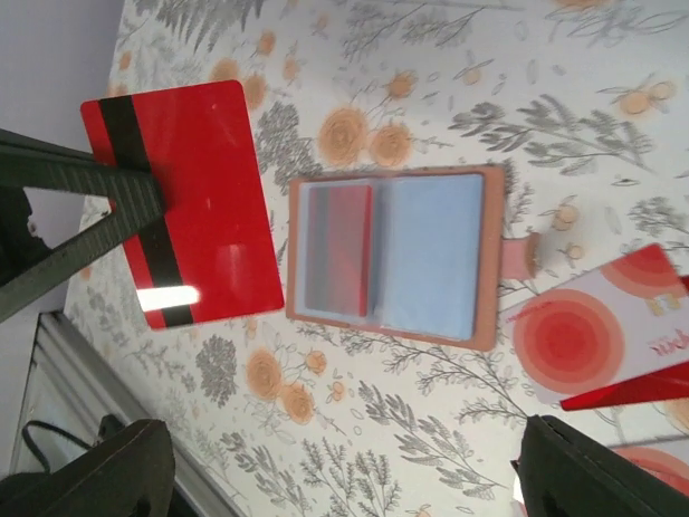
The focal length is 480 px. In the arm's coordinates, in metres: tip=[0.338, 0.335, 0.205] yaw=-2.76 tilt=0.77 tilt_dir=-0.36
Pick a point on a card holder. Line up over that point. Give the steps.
Card holder: pixel (393, 262)
Spot straight below the gripper: (572, 348)
Gap right in the picture ~ -0.099 m
Gap up in the picture ~ 0.048 m
Picture right, in the arm's axes = (cos(yaw), sin(yaw)) = (cos(-2.76), sin(-2.76)) = (-0.928, -0.372)
Picture up, in the arm's axes = (-sin(yaw), cos(yaw)) = (0.372, -0.928)
Move = gap right * picture right + gap up * picture up = -0.099 * (-0.928, -0.372) + 0.048 * (0.372, -0.928) = (0.110, -0.008) m
Goal = tip + move = (0.338, 0.335) + (0.110, -0.008) = (0.448, 0.327) m
Distance to move = sqrt(0.110**2 + (-0.008)**2) = 0.110 m
Lined up to begin with (within 0.02 m)? 0.110 >= 0.02, so no
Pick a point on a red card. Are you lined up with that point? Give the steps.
Red card: pixel (173, 133)
Spot straight below the gripper: (572, 348)
Gap right in the picture ~ -0.082 m
Gap up in the picture ~ 0.083 m
Picture right, in the arm's axes = (cos(yaw), sin(yaw)) = (cos(-2.76), sin(-2.76)) = (-0.928, -0.372)
Picture up, in the arm's axes = (-sin(yaw), cos(yaw)) = (0.372, -0.928)
Move = gap right * picture right + gap up * picture up = -0.082 * (-0.928, -0.372) + 0.083 * (0.372, -0.928) = (0.107, -0.047) m
Goal = tip + move = (0.338, 0.335) + (0.107, -0.047) = (0.445, 0.288) m
Distance to move = sqrt(0.107**2 + (-0.047)**2) = 0.117 m
Lined up (within 0.02 m)? 0.117 >= 0.02, so no
